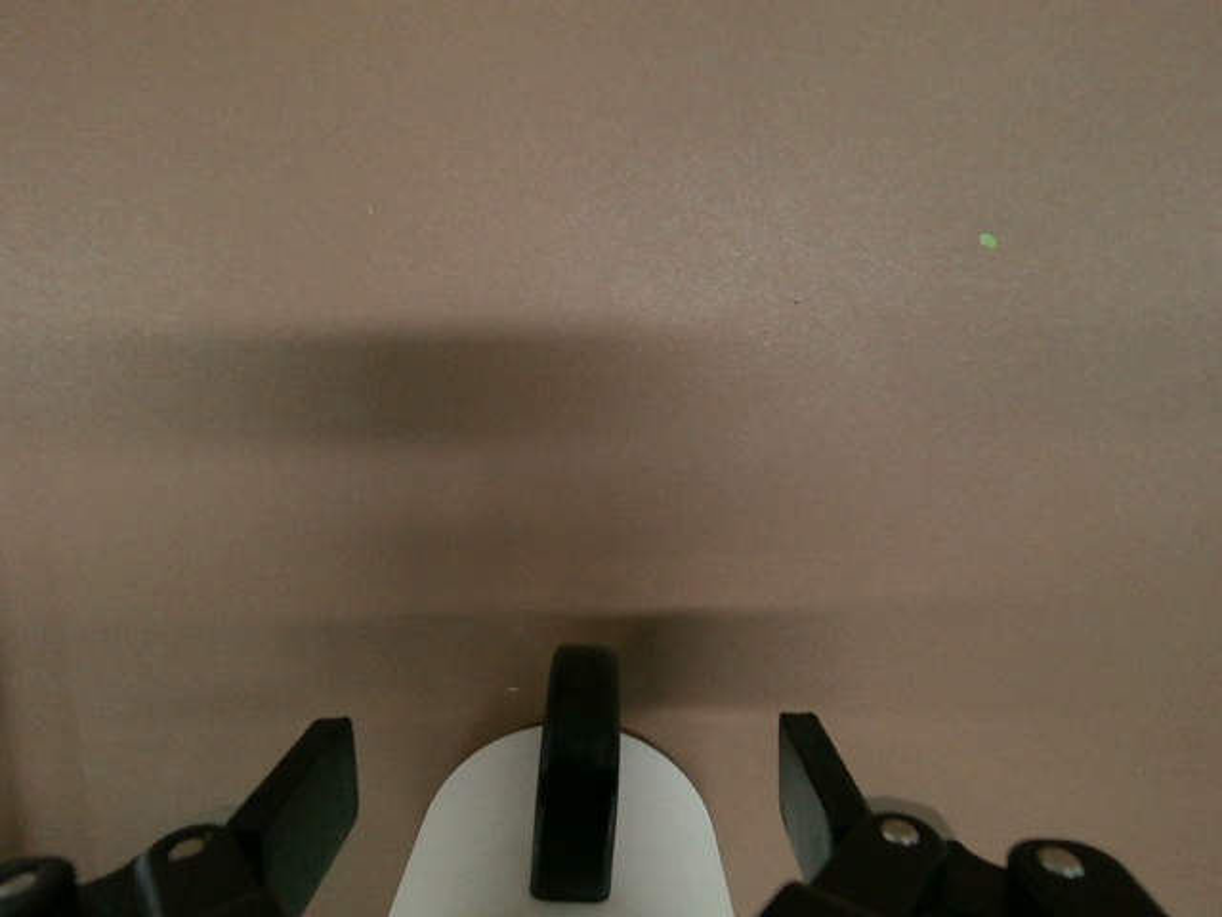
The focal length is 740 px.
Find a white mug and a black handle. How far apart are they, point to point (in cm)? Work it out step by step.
White mug: at (564, 831), depth ≈ 14.6 cm
Black handle: at (579, 765), depth ≈ 15.0 cm
Gap across the image ≈ 1.2 cm
Depth gap = 15.0 − 14.6 = 0.4 cm
Distance = √(gap across the image² + depth gap²) = √(1.2² + 0.4²) = 1.3 cm
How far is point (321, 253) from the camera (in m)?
0.192
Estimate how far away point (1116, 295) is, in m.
0.195
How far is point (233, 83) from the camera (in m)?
0.185
